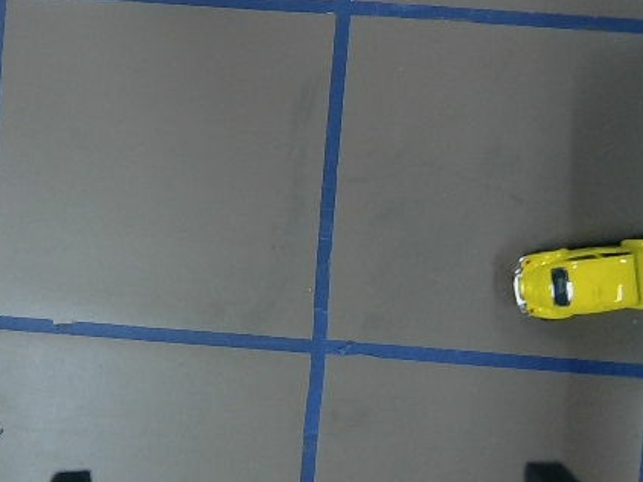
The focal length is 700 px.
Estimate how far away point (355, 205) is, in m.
0.499
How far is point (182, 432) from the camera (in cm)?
50.8
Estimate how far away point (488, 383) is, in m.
0.501
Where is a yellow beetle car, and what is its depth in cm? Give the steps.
Pixel: (564, 282)
Edges: (592, 248), (598, 311)
Apparent size = sqrt((598 - 592)^2 + (311 - 248)^2) = 63 px
Real size ≈ 4.3 cm
Depth = focal length * real size / apparent size = 700 * 4.3 / 63 = 47.8 cm
